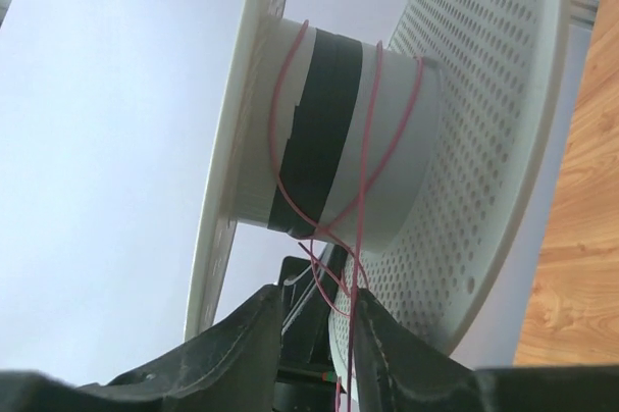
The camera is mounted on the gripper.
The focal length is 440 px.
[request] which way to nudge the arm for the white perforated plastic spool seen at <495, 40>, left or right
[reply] right
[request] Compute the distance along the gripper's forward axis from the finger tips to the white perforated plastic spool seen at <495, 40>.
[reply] around 40 millimetres
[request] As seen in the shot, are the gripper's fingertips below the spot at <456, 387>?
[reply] no
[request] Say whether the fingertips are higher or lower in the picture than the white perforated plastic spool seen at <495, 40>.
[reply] lower
